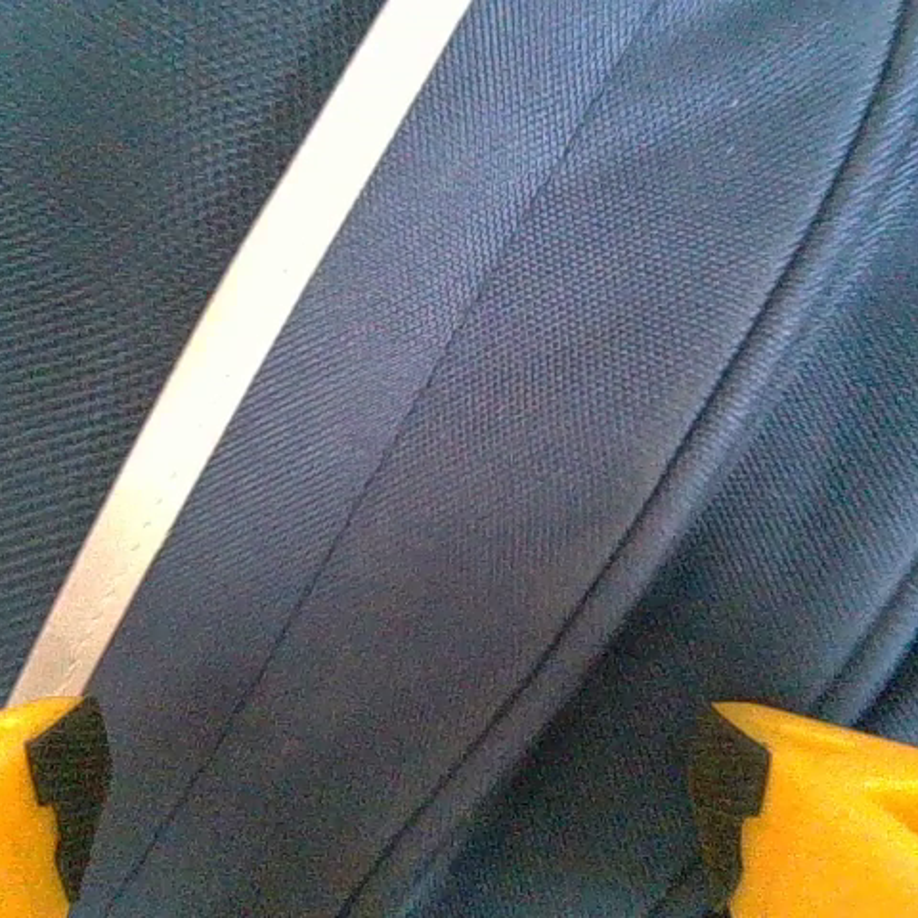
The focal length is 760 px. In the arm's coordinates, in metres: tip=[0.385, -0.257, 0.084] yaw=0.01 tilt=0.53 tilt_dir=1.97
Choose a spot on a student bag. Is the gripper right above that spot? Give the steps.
Student bag: pixel (544, 381)
Going straight down, the gripper lands at: (407, 723)
Error right in the picture ≈ 0.017 m
Error up in the picture ≈ 0.045 m
Picture right, in the arm's axes = (cos(yaw), sin(yaw)) = (cos(0.01), sin(0.01)) = (1.000, 0.010)
Picture up, in the arm's axes = (-sin(yaw), cos(yaw)) = (-0.010, 1.000)
Move = error right · picture right + error up · picture up = 0.017 · (1.000, 0.010) + 0.045 · (-0.010, 1.000) = (0.017, 0.045) m
New position = tip + move = (0.385, -0.257) + (0.017, 0.045) = (0.402, -0.212) m
Length of the move = √(0.017² + 0.045²) = 0.048 m
Lined up (within 0.02 m)? 0.048 ≥ 0.02, so no
